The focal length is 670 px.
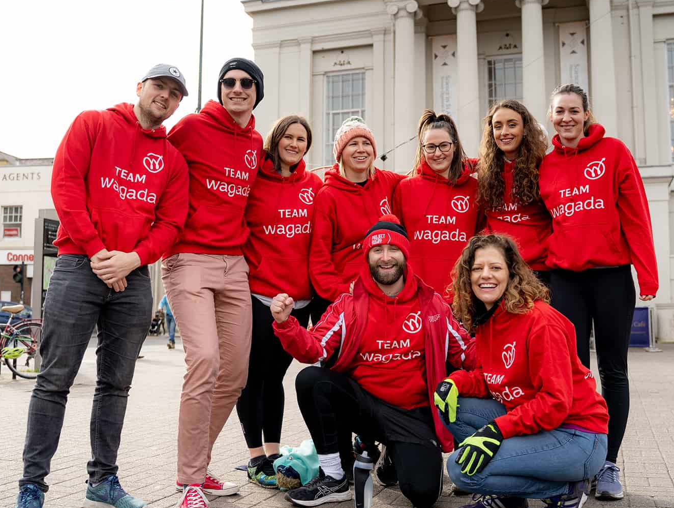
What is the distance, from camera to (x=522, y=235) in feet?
14.3

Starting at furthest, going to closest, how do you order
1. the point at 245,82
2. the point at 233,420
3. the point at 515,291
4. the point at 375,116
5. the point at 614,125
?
the point at 375,116 > the point at 614,125 > the point at 233,420 > the point at 245,82 > the point at 515,291

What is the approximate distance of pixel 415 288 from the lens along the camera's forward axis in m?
4.17

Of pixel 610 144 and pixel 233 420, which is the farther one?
pixel 233 420

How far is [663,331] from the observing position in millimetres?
21194

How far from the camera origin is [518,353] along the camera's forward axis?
11.3 feet

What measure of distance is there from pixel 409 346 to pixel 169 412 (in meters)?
4.47

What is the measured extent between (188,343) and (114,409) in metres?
0.54

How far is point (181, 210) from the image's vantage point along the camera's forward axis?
12.9 ft

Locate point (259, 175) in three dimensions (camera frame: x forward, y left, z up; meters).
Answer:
(4.56, 0.52, 0.53)

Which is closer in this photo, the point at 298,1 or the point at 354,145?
the point at 354,145

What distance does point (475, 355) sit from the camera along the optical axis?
408cm

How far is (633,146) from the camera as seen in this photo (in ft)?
81.0

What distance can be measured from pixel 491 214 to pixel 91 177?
2508mm

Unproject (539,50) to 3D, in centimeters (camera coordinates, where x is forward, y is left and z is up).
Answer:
(2423, -740, 744)

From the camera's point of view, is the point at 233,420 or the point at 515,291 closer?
the point at 515,291

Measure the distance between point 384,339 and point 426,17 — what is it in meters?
26.0

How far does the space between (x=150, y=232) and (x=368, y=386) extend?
5.20 feet

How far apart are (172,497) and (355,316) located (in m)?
1.55

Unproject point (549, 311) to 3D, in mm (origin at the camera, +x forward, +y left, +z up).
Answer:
(3494, -1128, -305)

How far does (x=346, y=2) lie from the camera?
94.6ft

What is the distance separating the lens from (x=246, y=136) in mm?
4353

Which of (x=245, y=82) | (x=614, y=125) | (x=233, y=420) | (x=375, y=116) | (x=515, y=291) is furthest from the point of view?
(x=375, y=116)
